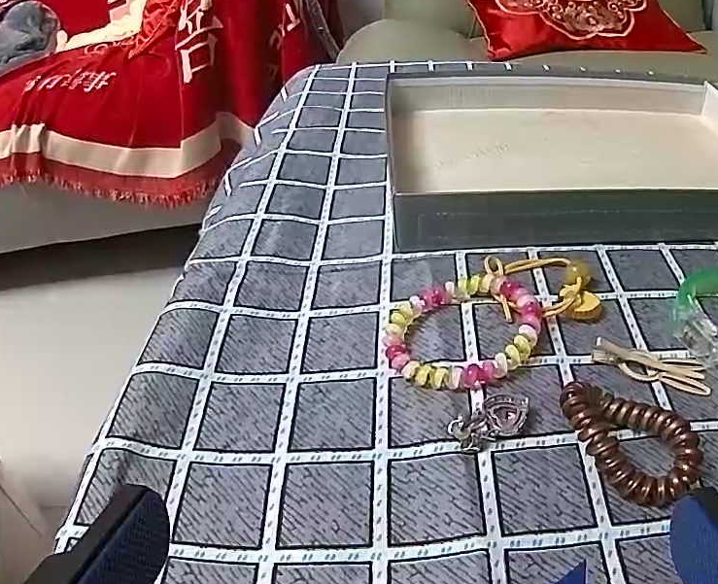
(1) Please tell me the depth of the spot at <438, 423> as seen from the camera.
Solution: about 22.9cm
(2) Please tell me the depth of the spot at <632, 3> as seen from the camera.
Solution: about 95.3cm
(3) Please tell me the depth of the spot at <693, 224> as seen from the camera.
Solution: about 30.3cm
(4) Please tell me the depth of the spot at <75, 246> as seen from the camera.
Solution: about 142.4cm
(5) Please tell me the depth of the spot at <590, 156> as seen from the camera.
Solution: about 39.2cm
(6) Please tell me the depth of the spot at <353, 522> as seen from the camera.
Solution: about 19.9cm
